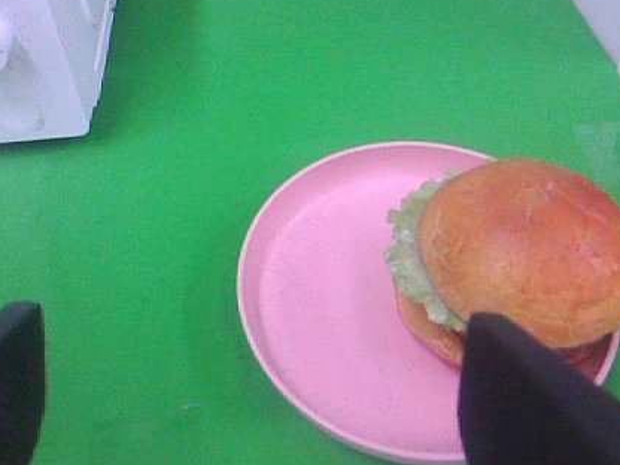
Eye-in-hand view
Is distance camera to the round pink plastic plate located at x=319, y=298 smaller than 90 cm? Yes.
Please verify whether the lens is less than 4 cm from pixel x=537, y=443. No.
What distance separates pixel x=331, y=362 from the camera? ~41.8 cm.
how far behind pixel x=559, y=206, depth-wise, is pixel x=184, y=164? ~17.1 cm.
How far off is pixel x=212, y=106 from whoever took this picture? ~55.7 cm.
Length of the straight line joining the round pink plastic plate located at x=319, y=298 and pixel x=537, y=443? ~34.5 cm.
